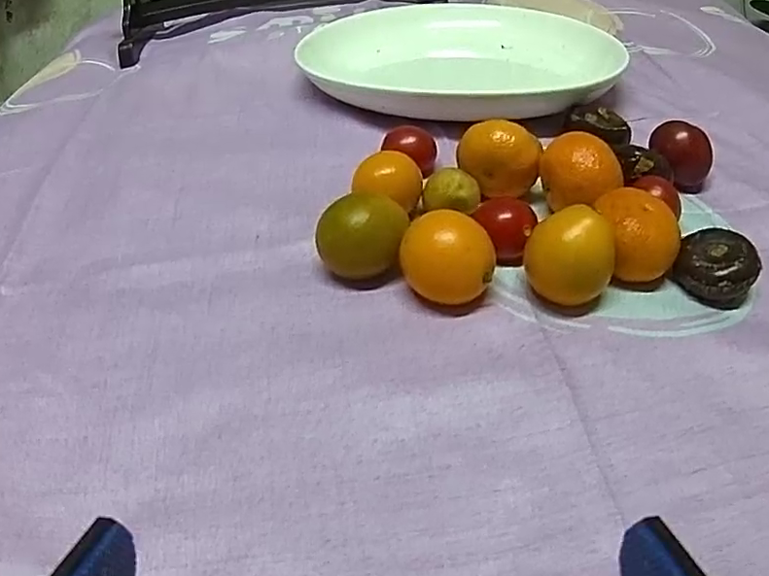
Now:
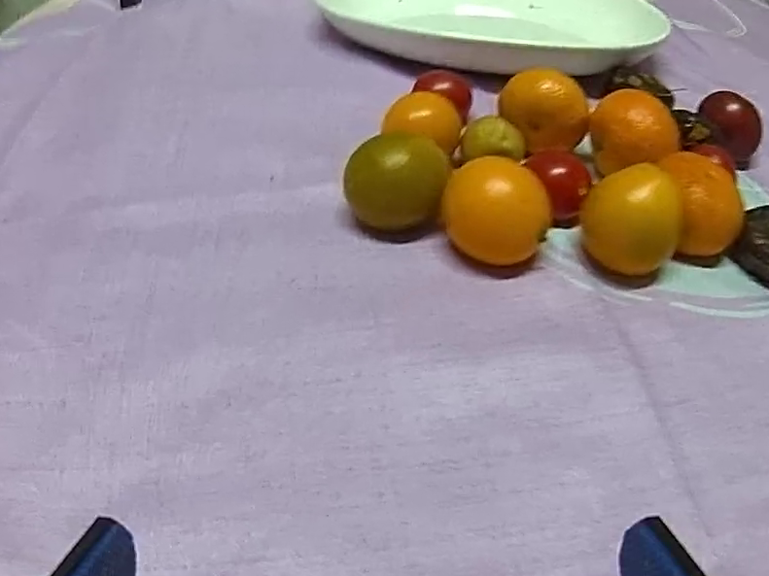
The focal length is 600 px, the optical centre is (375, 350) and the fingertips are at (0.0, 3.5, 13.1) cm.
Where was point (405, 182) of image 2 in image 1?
[367, 238]
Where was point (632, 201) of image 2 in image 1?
[566, 241]
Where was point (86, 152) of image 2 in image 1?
[94, 218]
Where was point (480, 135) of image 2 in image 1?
[439, 186]
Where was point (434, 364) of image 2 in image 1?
[389, 395]
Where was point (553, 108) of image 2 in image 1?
[504, 156]
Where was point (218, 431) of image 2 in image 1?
[212, 457]
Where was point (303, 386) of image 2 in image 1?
[282, 418]
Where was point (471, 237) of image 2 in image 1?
[425, 282]
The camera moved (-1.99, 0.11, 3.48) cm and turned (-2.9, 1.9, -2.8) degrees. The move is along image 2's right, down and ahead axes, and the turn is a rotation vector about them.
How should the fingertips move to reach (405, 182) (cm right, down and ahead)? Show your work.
Same point in image 1: (367, 238)
Lens distortion: small
With the camera's turn undone = (367, 238) rotated by (2.9, -1.9, 2.8) degrees = (353, 205)
Disparity in x = 353 - 405 = -52 px
Pixels from centre = 353 - 375 = -22 px
Depth = (focal length * move right - pixels from centre * move ahead) / disparity = (600 * (-1.99) - (-22) * 3.48) / (-52) = (-1194 - (-76.56)) / (-52) = -1117.44 / (-52) = 21.5 cm
Right of the camera = (x - centre x) * depth / focal length = (405 - 375) * 21.5 / 600 = 1.1 cm
Down from the camera = (y - centre y) * depth / focal length = (182 - 350) * 21.5 / 600 = -6.0 cm
From the fingertips = (right, down, depth) - fingertips = (1.1, -6.0, 21.5) - (0.0, 3.5, 13.1) = (1.1, -9.5, 8.4) cm
Between the fingers? no
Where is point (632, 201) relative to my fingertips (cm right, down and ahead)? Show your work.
Same point in image 1: (566, 241)
Lens distortion: too large to triangulate
Depth by eye ≈ 18.8 cm
Right of the camera ≈ 8.8 cm
Down from the camera ≈ -5.1 cm
From the fingertips = (right, down, depth) - fingertips = (8.8, -5.1, 18.8) - (0.0, 3.5, 13.1) = (8.8, -8.6, 5.7) cm
Between the fingers? no
